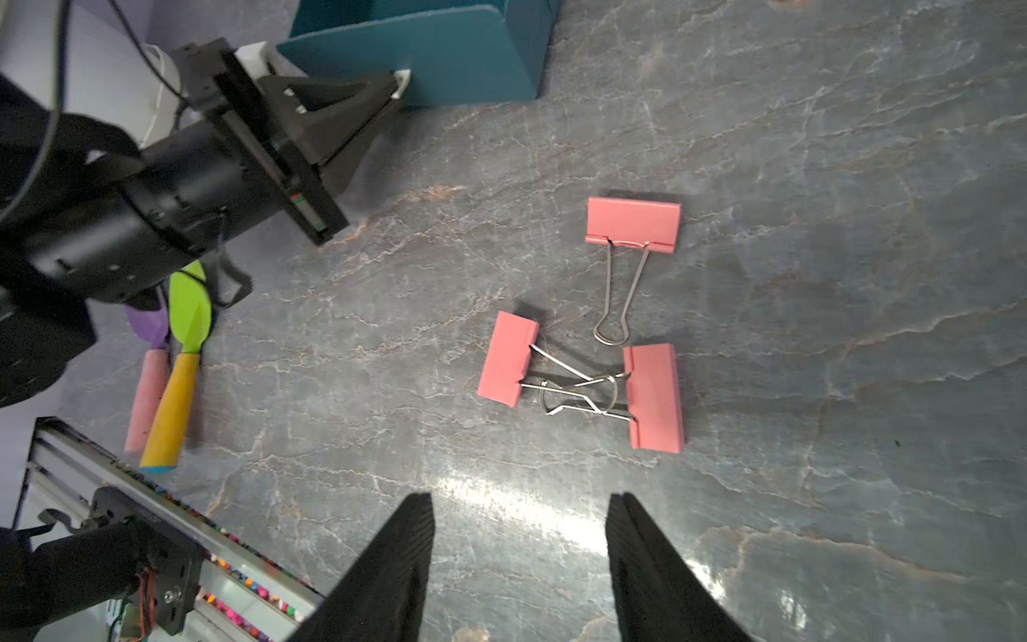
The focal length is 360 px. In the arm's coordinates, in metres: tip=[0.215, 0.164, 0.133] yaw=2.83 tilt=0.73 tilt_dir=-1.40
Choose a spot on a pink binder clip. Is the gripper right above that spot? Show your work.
Pink binder clip: pixel (636, 223)
Going straight down, the gripper lands at: (599, 443)
Offset right in the picture ≈ 0.026 m
Offset up in the picture ≈ 0.115 m
Picture right, in the arm's axes = (cos(yaw), sin(yaw)) = (cos(2.83), sin(2.83)) = (-0.952, 0.307)
Picture up, in the arm's axes = (-sin(yaw), cos(yaw)) = (-0.307, -0.952)
Move = offset right × picture right + offset up × picture up = 0.026 × (-0.952, 0.307) + 0.115 × (-0.307, -0.952) = (-0.060, -0.101) m
Goal = tip + move = (0.215, 0.164) + (-0.060, -0.101) = (0.155, 0.063) m
Length of the move = √((-0.060)² + (-0.101)²) = 0.117 m
Lined up (within 0.02 m)? 0.117 ≥ 0.02, so no
